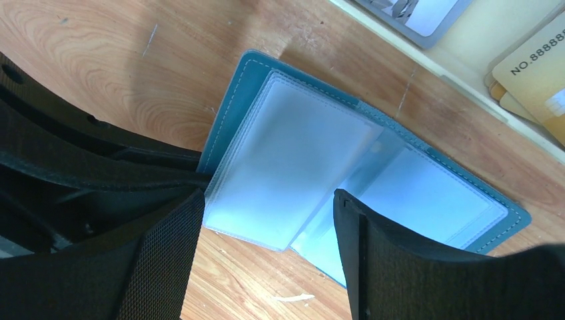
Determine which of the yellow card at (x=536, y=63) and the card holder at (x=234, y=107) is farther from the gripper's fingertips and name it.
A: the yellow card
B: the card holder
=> A
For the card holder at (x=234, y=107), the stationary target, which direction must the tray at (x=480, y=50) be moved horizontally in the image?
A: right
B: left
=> B
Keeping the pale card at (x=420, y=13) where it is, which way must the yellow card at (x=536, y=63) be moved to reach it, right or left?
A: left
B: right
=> A
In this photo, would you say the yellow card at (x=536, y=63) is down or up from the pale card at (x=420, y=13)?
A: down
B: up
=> A
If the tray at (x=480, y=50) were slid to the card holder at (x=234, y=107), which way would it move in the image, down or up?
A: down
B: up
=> A
